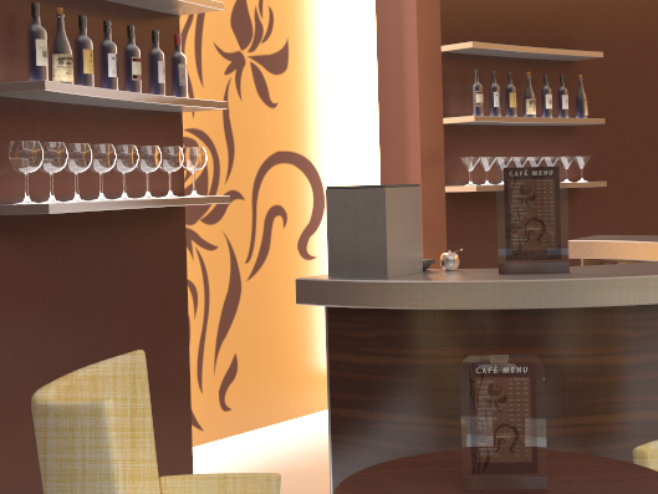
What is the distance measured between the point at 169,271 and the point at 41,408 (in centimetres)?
257

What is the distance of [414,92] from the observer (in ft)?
25.6

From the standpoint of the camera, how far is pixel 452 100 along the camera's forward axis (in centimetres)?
682

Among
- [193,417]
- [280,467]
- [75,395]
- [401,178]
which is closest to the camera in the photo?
[75,395]

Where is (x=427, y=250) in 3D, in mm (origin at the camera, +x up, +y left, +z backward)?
(-22, -618, -6933)

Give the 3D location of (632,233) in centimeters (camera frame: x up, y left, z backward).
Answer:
(10, -217, -785)

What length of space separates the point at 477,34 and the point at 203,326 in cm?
254

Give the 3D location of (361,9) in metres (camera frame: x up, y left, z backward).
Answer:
(1.60, -0.22, -7.35)

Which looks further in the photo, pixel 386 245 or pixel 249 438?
pixel 249 438

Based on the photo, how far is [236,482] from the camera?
9.85 feet

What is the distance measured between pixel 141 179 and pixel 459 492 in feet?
8.25

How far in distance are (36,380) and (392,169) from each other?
4255 mm

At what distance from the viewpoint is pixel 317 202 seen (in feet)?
23.1

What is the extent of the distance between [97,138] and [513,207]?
68.0 inches

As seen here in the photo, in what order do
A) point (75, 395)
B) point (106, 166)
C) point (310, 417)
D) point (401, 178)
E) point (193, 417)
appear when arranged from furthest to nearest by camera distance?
1. point (401, 178)
2. point (310, 417)
3. point (193, 417)
4. point (106, 166)
5. point (75, 395)

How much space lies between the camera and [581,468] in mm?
2943

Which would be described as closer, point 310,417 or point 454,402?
point 454,402

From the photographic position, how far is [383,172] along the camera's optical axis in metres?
8.03

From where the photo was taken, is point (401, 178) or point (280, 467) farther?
point (401, 178)

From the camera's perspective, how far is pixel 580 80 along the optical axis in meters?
7.38

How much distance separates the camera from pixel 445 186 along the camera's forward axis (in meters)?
6.80

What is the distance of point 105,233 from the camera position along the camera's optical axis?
459 centimetres

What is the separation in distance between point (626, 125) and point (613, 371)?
4.28 m
